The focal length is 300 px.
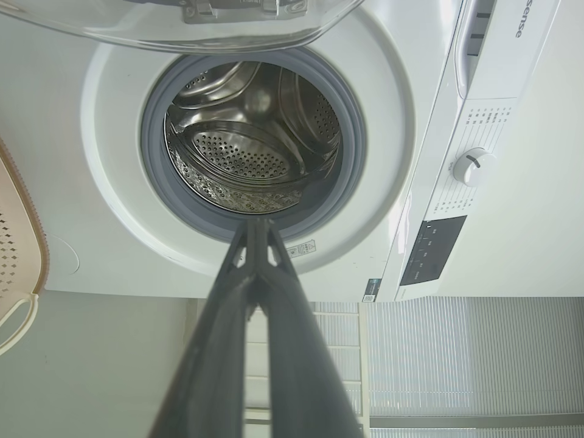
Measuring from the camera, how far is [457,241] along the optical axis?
1.937 feet

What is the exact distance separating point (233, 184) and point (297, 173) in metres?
0.115

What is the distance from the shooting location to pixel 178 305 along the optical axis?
5.177 feet

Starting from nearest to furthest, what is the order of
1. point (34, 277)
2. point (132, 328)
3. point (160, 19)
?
point (160, 19)
point (34, 277)
point (132, 328)

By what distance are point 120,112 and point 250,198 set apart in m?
0.247

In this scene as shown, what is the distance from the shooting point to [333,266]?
1.885ft

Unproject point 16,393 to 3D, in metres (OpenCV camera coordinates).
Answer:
(-0.569, 0.364, 0.550)

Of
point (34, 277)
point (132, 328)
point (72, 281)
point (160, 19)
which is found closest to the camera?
point (160, 19)

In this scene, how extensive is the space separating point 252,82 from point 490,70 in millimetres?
321

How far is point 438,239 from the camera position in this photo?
0.572 m

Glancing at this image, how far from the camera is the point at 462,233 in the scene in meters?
0.581

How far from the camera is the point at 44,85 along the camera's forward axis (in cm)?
36.7

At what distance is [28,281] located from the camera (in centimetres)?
43.4

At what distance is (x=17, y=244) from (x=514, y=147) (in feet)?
2.671

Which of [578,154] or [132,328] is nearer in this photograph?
[578,154]

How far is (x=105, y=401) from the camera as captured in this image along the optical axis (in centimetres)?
89.0

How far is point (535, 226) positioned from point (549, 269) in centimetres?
15.9

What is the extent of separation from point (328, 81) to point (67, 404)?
0.970 m

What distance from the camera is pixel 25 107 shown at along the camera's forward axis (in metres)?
0.381

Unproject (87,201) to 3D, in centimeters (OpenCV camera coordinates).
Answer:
(-34.7, -3.0, 47.3)

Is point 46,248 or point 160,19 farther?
point 46,248

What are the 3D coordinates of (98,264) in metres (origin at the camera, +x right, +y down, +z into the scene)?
(-0.382, 0.092, 0.556)
